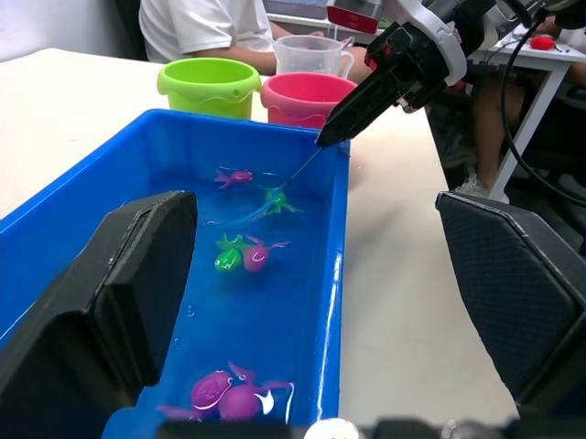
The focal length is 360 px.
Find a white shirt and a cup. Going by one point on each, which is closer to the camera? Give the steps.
White shirt: at (179, 27), depth ≈ 86.1 cm
Cup: at (298, 52), depth ≈ 49.2 cm
Comparison: 49.2 < 86.1
Closer: cup
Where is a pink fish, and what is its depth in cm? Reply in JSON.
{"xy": [241, 177], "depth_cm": 35.2}
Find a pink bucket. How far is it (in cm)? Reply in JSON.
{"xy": [309, 104], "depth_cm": 32.8}
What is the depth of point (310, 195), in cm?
34.8
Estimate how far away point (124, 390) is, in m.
0.065
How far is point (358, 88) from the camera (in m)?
0.268
